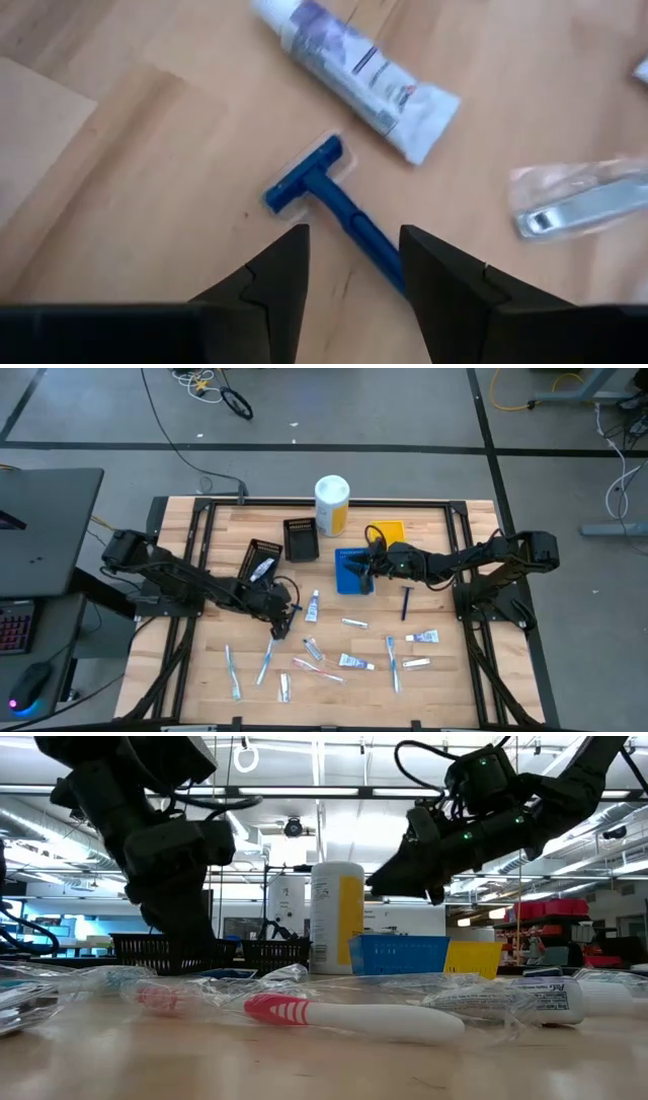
**Tell me the end-effector-frame translation to the razor at (339, 198). Give it in centimetres. Tell me briefly.**
0.5 cm to the left, 0.7 cm up and 2.2 cm forward in the hand's frame.

**Distance, please: fingertips to the tube at (353, 62). Give it in centimetres. Tell me briefly.**
Close to 7.6 cm.

